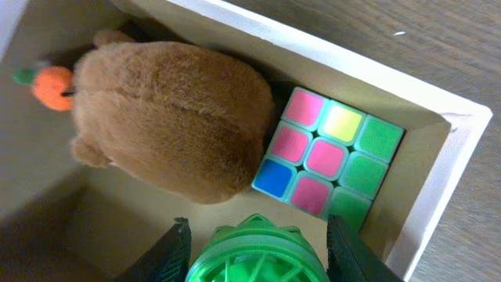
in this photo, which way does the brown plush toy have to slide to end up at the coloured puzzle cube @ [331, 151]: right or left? right
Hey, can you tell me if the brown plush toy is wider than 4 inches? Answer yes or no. No.
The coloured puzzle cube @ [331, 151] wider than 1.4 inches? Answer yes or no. Yes.
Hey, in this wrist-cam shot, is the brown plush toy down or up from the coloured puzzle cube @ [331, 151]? up
